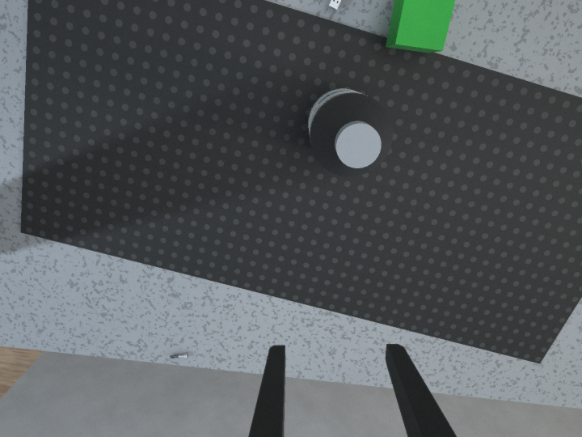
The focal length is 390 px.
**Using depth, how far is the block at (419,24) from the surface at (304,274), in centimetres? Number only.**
27.3

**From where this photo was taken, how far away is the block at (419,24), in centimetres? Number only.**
32.1

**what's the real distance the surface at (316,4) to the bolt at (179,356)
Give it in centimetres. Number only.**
42.3

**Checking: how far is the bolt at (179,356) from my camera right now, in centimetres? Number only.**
49.2

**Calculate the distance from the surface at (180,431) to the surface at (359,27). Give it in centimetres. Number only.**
62.3

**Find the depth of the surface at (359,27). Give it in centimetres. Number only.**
36.1

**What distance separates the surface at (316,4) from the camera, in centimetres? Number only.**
35.5

